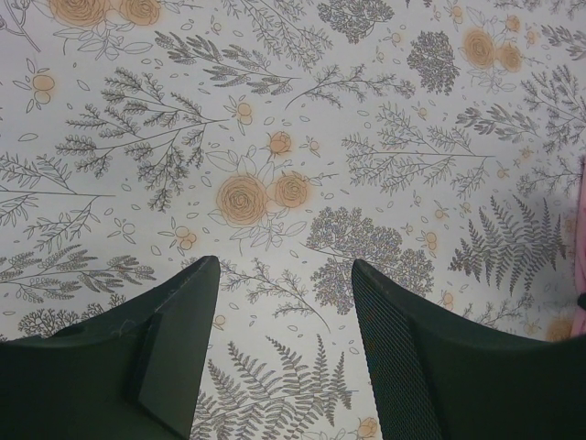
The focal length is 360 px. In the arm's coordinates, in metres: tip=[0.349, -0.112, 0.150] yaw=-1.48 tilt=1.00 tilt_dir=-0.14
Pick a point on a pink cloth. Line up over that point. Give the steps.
Pink cloth: at (580, 286)
Spot straight below the gripper: (227, 260)
Offset right in the picture: about 0.385 m
Offset up in the picture: about -0.029 m
Picture right, in the arm's axes = (cos(yaw), sin(yaw)) = (cos(-1.48), sin(-1.48)) = (0.091, -0.996)
Picture up, in the arm's axes = (-sin(yaw), cos(yaw)) = (0.996, 0.091)
Move = offset right * picture right + offset up * picture up = 0.385 * (0.091, -0.996) + (-0.029) * (0.996, 0.091) = (0.006, -0.386) m
New position = tip + move = (0.349, -0.112) + (0.006, -0.386) = (0.355, -0.498) m
Distance to move = sqrt(0.006^2 + (-0.386)^2) = 0.386 m
Lined up already (within 0.02 m)? 0.386 >= 0.02, so no
